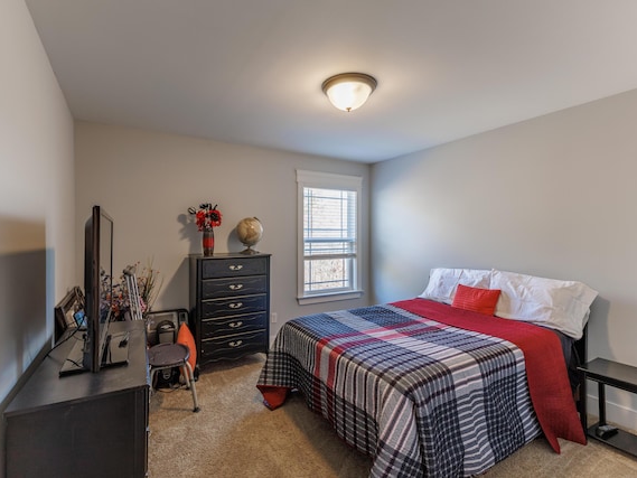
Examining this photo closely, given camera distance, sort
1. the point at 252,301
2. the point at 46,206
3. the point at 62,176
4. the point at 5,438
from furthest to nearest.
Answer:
the point at 252,301
the point at 62,176
the point at 46,206
the point at 5,438

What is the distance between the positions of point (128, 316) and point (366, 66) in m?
2.62

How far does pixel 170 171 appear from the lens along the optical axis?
3253 millimetres

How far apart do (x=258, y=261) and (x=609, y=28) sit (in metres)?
2.97

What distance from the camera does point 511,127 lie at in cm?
313

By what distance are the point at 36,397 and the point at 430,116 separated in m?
3.16

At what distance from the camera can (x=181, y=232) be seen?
333cm

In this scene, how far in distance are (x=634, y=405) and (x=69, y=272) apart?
437 centimetres

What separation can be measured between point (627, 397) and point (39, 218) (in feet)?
13.1

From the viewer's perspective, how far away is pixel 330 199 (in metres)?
4.41

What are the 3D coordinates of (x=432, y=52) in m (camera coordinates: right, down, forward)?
(0.65, -1.08, 1.87)

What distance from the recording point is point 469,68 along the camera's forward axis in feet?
6.79

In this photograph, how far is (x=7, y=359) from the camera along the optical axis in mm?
1117

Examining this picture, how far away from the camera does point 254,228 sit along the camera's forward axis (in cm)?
347

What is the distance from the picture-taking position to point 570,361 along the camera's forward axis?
2.43m

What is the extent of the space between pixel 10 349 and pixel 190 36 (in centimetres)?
167

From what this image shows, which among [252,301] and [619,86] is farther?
[252,301]

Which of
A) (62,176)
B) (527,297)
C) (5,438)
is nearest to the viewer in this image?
(5,438)

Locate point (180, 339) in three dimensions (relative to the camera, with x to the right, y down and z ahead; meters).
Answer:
(-1.26, 0.92, 2.83)

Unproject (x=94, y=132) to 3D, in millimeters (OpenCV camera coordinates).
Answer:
(-2115, -1002, 2888)

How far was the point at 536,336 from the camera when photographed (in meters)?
2.29

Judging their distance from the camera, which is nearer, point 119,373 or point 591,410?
point 119,373

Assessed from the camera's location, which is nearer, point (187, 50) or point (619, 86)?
point (187, 50)
